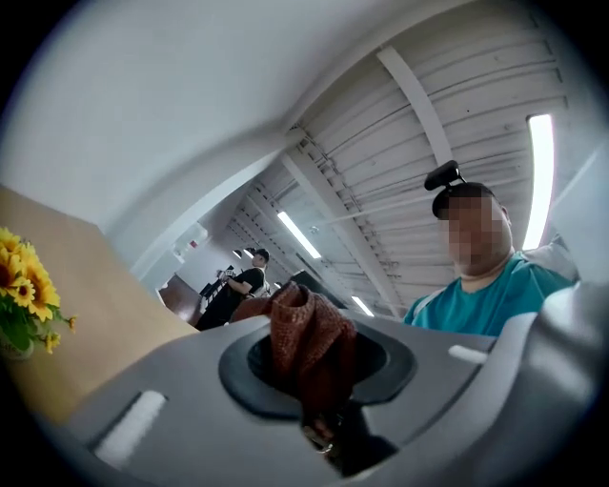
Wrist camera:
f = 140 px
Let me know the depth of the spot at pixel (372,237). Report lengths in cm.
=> 249
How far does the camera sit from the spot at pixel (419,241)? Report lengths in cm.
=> 192
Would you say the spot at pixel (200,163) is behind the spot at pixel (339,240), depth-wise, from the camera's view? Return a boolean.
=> false
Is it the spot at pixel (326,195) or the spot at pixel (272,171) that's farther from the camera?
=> spot at pixel (272,171)
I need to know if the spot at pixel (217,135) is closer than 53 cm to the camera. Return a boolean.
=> false
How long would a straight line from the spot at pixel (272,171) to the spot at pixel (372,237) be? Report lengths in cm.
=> 233
